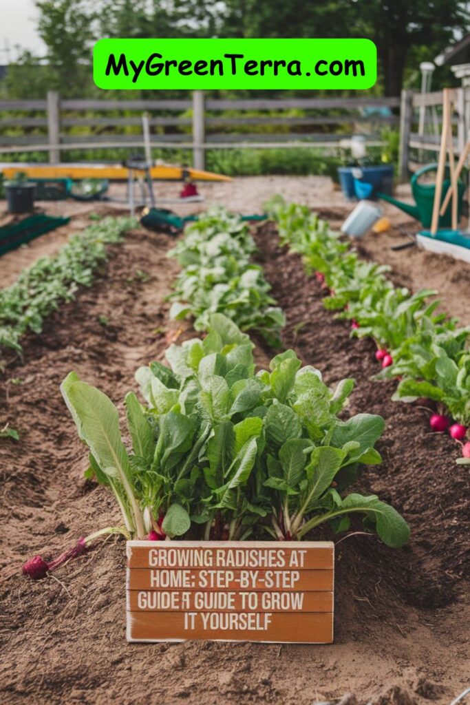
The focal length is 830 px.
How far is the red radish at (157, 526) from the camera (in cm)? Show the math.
Edge pixels: (160, 514), (160, 541)
Physical size ≈ 8.6 cm
Apparent size = 541 − 514 = 27 px
Distance from the camera = focal length × physical size ÷ apparent size = 830 × 8.6 ÷ 27 = 264.4 cm
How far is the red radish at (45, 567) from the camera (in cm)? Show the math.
Edge pixels: (23, 574), (87, 543)
Physical size ≈ 25.2 cm
Apparent size = √((87 − 23)² + (574 − 543)²) = 71 px
Distance from the camera = focal length × physical size ÷ apparent size = 830 × 25.2 ÷ 71 = 294.6 cm
